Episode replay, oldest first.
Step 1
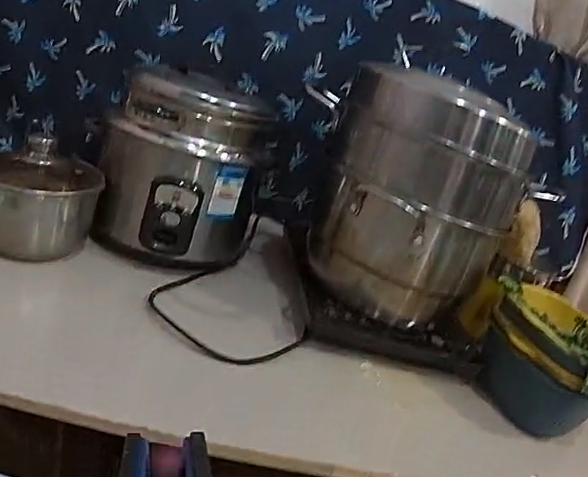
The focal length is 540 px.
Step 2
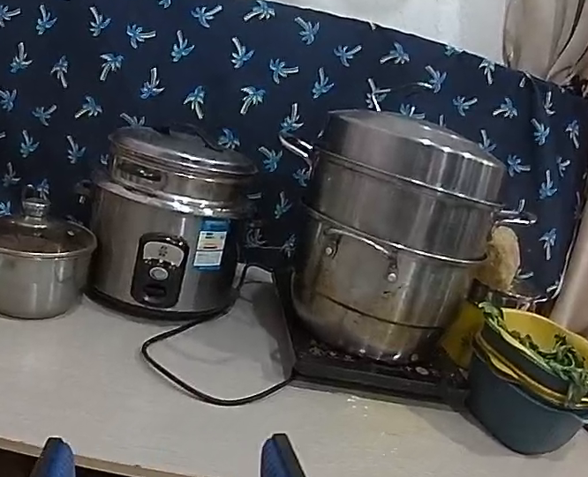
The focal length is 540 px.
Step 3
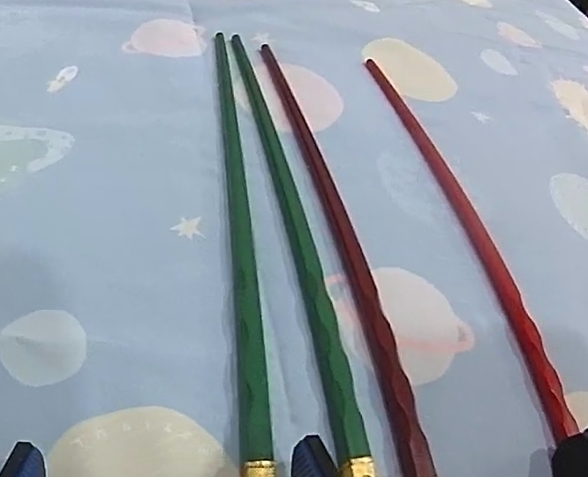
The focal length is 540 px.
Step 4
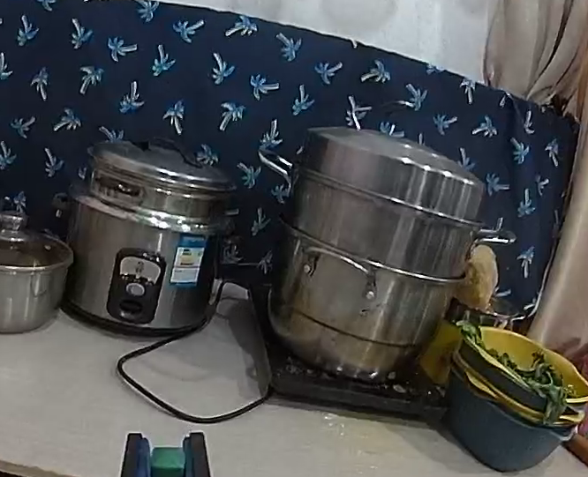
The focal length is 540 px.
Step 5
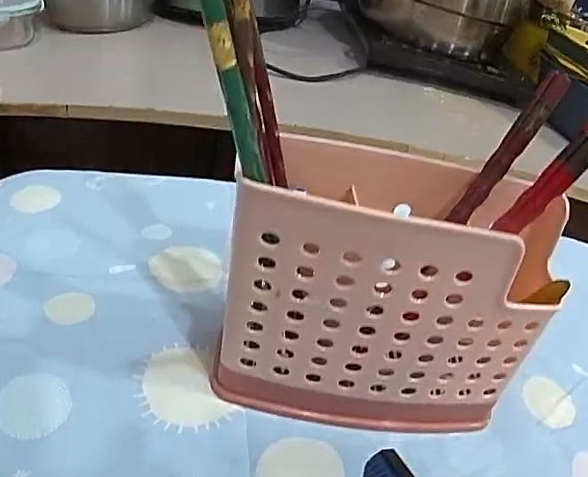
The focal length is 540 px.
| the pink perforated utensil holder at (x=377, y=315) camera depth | 27 centimetres |
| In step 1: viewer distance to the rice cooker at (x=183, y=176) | 69 centimetres |
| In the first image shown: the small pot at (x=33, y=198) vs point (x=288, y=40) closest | the small pot at (x=33, y=198) |
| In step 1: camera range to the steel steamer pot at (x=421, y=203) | 66 centimetres |
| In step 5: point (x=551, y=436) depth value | 33 centimetres |
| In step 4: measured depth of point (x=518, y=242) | 104 centimetres |
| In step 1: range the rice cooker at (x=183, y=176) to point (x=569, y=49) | 89 centimetres |
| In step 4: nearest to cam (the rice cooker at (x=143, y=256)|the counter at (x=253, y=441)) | the counter |
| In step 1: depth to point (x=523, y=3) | 106 centimetres |
